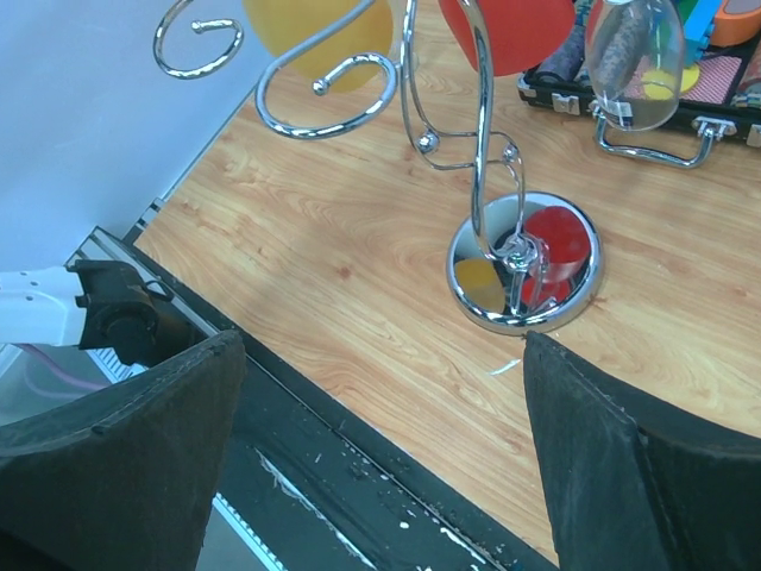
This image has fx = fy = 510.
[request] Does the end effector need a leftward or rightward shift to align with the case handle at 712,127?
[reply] right
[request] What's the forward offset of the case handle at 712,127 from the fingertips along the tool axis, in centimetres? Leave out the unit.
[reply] 30.9
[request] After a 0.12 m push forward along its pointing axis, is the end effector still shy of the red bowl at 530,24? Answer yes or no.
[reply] yes
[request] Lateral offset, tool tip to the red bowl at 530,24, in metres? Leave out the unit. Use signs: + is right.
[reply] 0.095
